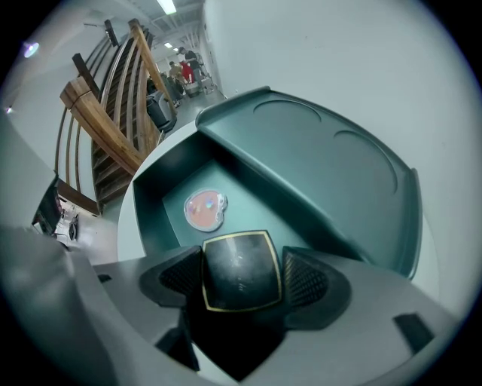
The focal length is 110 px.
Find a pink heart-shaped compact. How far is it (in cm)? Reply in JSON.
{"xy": [202, 209], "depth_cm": 13.0}
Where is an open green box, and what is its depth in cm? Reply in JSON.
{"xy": [147, 203], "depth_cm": 11.7}
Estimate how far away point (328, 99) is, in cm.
26.0
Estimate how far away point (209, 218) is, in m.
0.126
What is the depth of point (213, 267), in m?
0.079
